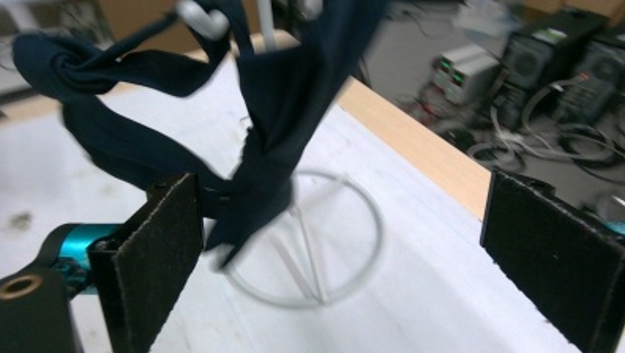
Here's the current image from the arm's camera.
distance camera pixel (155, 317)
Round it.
0.07 m
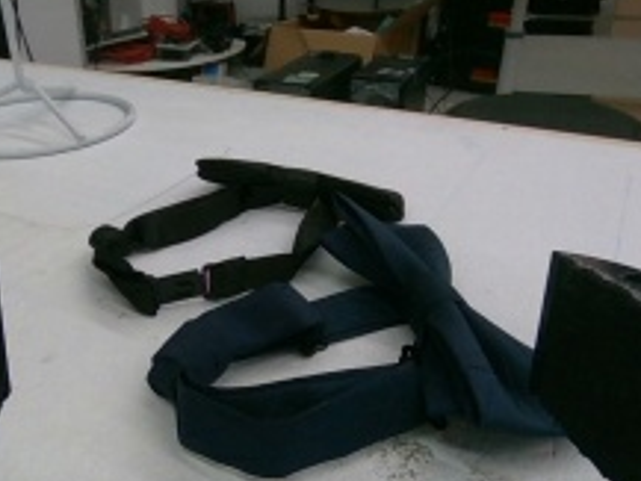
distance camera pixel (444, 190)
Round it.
0.34 m
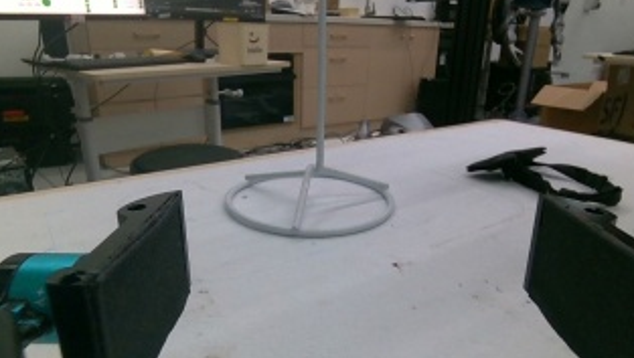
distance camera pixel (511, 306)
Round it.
0.23 m
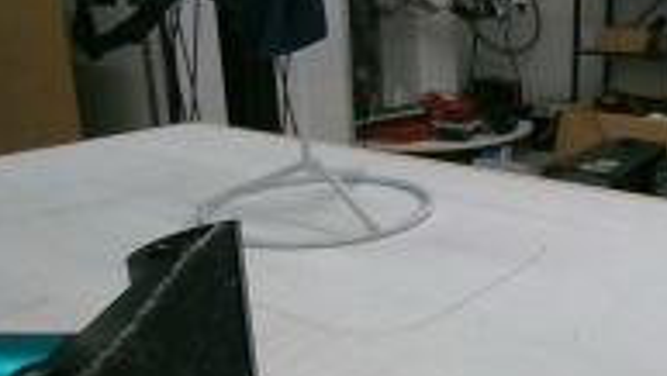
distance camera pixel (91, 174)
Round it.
0.59 m
